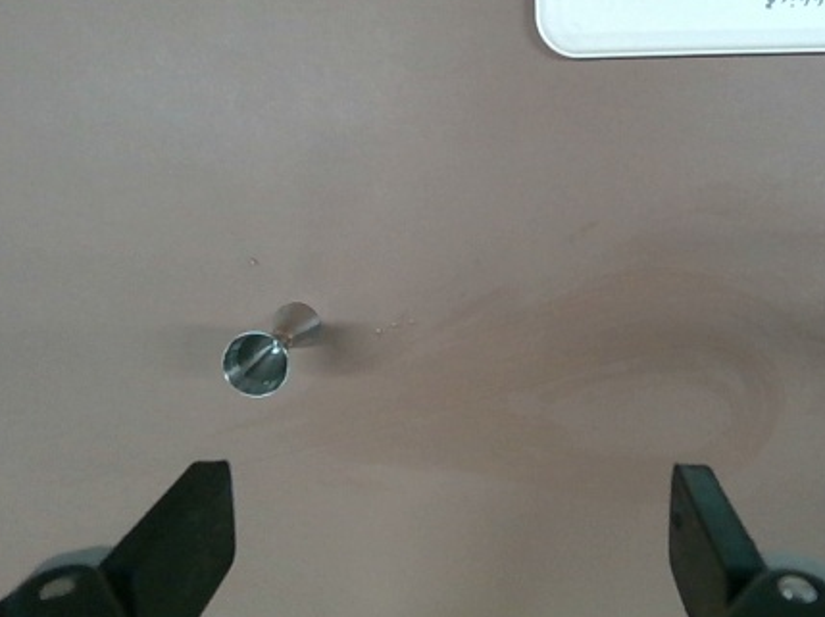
Input: For the jigger, what's the left/right correction for the gripper?
Output: 16.6 cm left.
Input: Question for the scene: gripper goes 24 cm ahead in its facing direction — is the jigger still beyond it?
Output: Yes.
